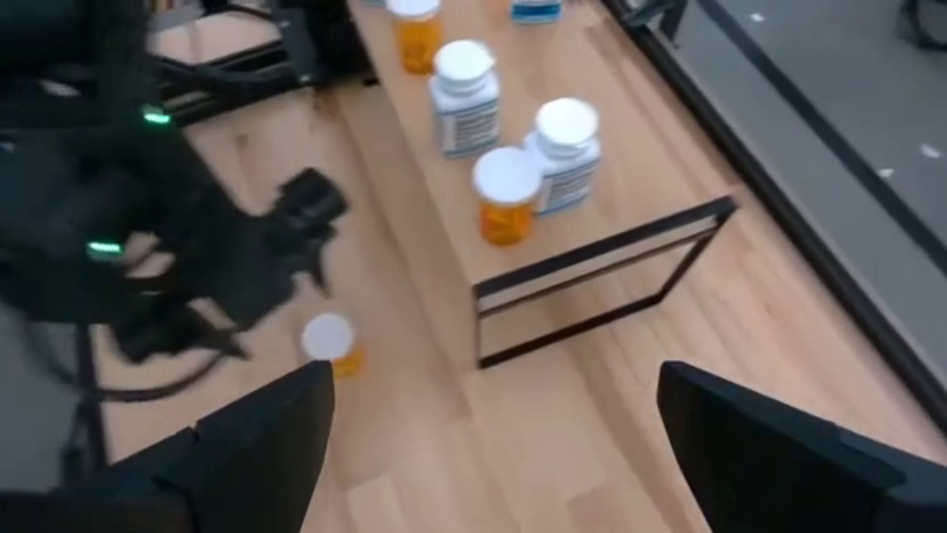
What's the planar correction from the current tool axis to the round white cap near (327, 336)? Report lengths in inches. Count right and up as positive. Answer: -5.1, -6.0
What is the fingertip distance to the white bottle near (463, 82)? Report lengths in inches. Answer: 11.9
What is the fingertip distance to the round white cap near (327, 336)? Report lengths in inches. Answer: 15.6
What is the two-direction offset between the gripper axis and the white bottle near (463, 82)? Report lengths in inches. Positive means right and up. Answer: -0.2, 2.5
